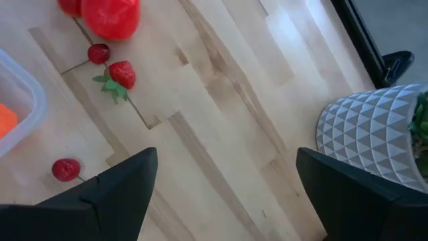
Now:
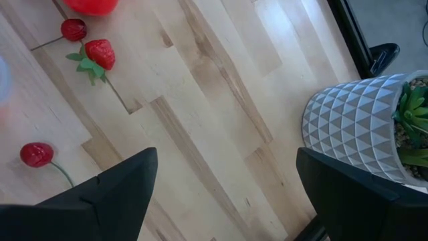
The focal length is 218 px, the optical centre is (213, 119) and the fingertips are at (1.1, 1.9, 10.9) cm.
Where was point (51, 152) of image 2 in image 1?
[78, 168]
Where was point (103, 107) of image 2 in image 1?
[125, 124]
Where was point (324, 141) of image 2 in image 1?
[339, 152]
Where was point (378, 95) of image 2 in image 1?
[393, 106]
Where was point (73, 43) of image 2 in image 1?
[98, 66]
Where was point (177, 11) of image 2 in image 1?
[191, 30]
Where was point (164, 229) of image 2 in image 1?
[183, 240]
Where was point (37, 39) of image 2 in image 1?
[66, 64]
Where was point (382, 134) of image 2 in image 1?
[399, 145]
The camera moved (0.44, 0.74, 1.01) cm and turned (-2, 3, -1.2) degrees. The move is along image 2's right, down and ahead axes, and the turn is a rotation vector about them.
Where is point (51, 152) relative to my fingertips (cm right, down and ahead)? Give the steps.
Same point in image 1: (78, 168)
Lens distortion: small, but the parallax is too slight for a reliable depth
Depth ≈ 20.5 cm
Right of the camera ≈ -15.4 cm
Down from the camera ≈ 3.2 cm
Offset = (right, down, depth) − fingertips = (-15.4, 3.2, 20.5) − (1.1, 1.9, 10.9) = (-16.5, 1.3, 9.6) cm
Is that point where the fingertips would close? no
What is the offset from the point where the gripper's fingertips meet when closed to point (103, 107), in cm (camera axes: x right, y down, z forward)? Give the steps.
Same point in image 1: (125, 124)
Lens distortion: small
Corrected for the turn = (125, 124) rotated by (2, -3, 1.2) degrees = (111, 114)
Parallax in x = 111 − 103 = 8 px, too small to triangulate
Depth ≈ 23.3 cm
Right of the camera = (x − centre x) × depth ÷ focal length = (103 − 213) × 23.3 ÷ 218 = -11.8 cm
Down from the camera = (y − centre y) × depth ÷ focal length = (107 − 119) × 23.3 ÷ 218 = -1.3 cm
Offset = (right, down, depth) − fingertips = (-11.8, -1.3, 23.3) − (1.1, 1.9, 10.9) = (-12.9, -3.2, 12.4) cm
Is that point where the fingertips would close? no
